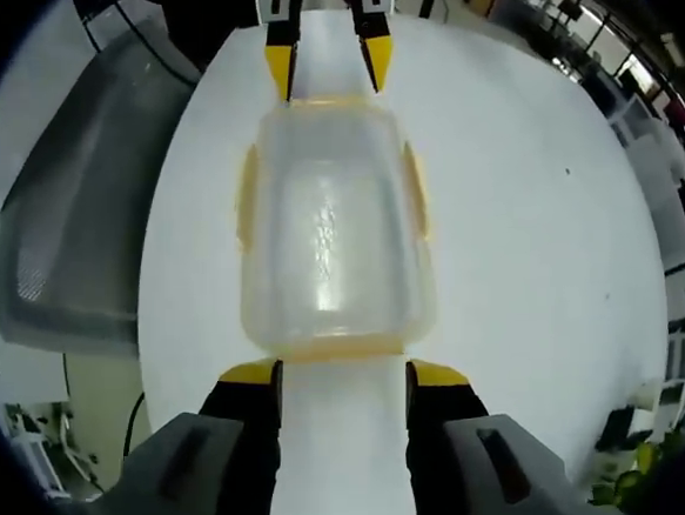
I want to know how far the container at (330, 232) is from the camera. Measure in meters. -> 0.206 meters.
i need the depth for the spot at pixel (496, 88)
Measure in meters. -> 0.298 meters.
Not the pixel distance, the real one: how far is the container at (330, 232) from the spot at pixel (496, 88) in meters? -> 0.402 meters.
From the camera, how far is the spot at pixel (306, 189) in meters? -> 0.215 meters.
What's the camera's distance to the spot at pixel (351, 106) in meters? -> 0.254 meters.
